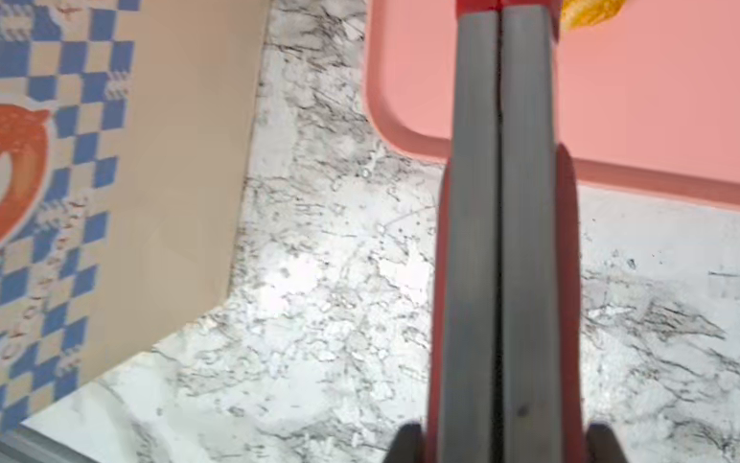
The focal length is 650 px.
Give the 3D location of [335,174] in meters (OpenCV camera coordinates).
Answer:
(-0.018, -0.032, 0.381)

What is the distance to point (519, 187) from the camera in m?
0.087

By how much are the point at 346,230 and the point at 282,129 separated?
0.066m

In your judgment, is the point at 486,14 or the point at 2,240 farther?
the point at 2,240

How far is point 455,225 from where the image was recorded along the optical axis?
0.089 m

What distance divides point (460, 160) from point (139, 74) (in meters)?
0.243

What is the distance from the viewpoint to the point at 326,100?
1.222 ft

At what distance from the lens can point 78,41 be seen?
0.265 m

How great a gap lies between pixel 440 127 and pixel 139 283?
162 mm

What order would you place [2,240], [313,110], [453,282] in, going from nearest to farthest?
[453,282] < [2,240] < [313,110]

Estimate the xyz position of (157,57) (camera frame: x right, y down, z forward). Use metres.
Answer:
(-0.092, -0.075, 0.305)

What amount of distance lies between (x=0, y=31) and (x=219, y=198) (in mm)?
163

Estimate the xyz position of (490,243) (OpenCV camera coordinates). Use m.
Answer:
(0.016, 0.001, 0.087)

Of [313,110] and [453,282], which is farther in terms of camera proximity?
[313,110]

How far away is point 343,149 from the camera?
37.5cm

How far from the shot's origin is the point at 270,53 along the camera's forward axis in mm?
381

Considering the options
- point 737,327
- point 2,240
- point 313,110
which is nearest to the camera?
point 2,240

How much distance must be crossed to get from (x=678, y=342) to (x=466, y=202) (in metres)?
0.278

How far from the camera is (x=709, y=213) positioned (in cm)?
29.7

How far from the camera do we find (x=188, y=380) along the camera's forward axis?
45.5cm

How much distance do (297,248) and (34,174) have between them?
0.158m

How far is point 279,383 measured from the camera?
0.428 m
